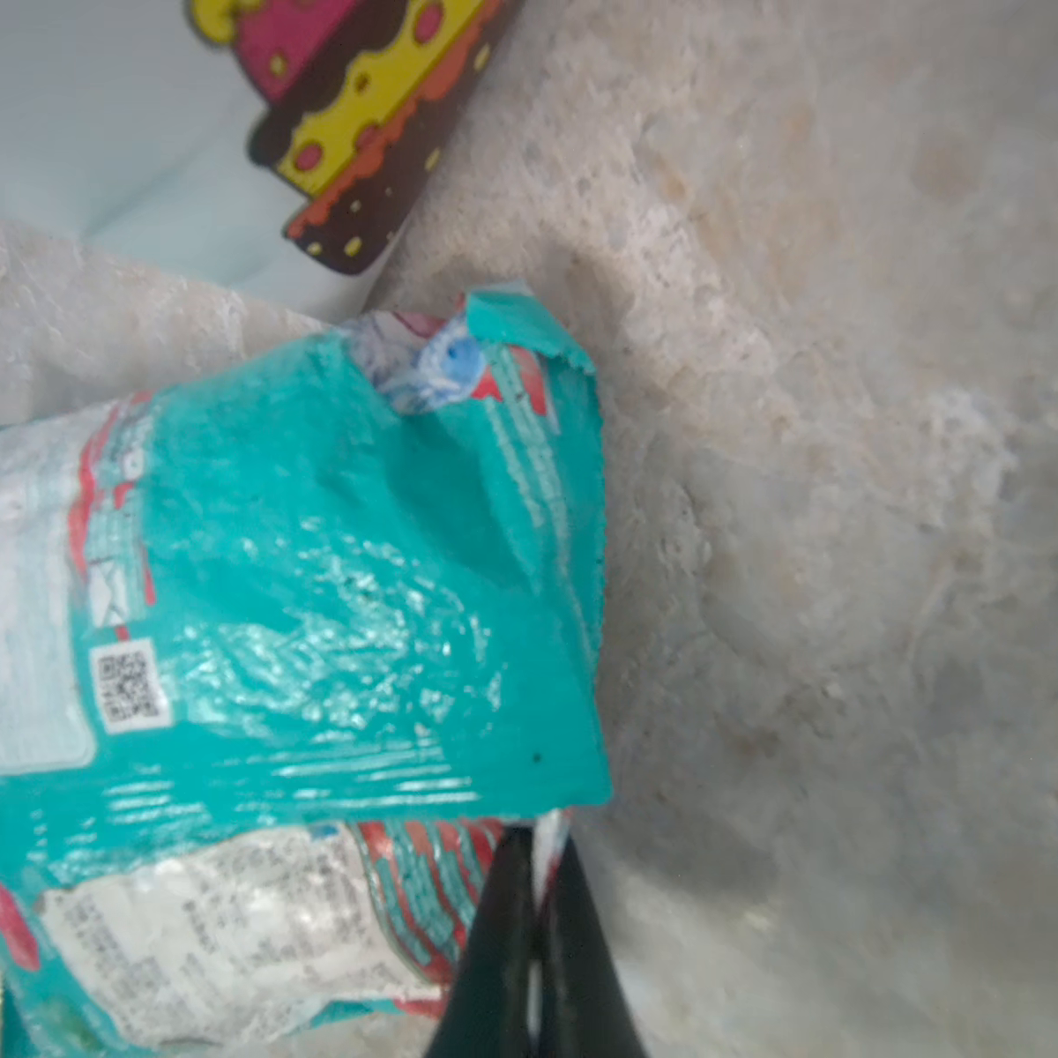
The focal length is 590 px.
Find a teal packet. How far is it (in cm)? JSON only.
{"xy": [245, 592], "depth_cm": 7.9}
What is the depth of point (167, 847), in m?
0.088
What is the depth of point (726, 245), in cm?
9.2
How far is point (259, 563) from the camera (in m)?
0.078
